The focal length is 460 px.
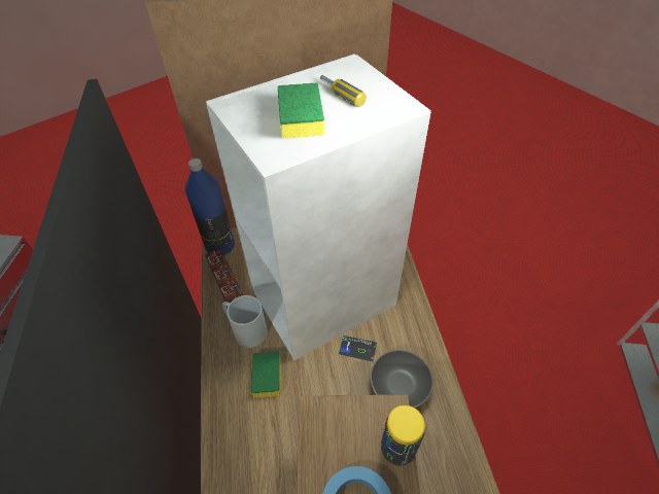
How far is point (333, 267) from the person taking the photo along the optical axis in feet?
3.03

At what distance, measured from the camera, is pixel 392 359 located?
109.3cm

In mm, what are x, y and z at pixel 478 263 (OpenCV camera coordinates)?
(780, 89, 2400)

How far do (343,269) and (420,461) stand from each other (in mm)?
437

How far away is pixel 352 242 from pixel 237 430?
495mm

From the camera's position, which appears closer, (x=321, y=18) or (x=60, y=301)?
(x=60, y=301)

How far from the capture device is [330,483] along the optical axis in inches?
29.50

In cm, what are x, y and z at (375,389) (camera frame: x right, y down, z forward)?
(10.4, 32.2, 103.5)

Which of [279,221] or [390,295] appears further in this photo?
[390,295]

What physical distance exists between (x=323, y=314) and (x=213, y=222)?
414 millimetres

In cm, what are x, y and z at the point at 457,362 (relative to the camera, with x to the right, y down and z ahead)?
(57.2, 51.7, 204.4)

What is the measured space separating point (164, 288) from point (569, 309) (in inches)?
74.02

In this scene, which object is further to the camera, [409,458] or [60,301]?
[409,458]

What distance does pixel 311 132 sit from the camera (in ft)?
2.36

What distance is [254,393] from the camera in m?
1.04

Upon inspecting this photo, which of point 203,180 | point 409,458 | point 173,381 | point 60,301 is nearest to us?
point 60,301

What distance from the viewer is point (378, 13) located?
1.22 metres

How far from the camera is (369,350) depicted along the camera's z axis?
1.13m

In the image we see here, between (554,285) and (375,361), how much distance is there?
1.61 meters

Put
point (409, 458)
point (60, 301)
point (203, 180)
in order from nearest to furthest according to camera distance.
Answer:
point (60, 301) < point (409, 458) < point (203, 180)

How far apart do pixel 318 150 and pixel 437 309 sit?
5.501ft

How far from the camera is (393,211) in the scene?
2.970 feet

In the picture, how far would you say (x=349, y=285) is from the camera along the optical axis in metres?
1.01
